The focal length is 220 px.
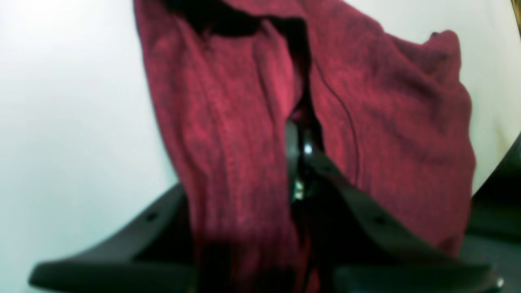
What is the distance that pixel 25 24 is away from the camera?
0.069m

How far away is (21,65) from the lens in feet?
0.227

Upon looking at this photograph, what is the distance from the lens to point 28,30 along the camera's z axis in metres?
0.070
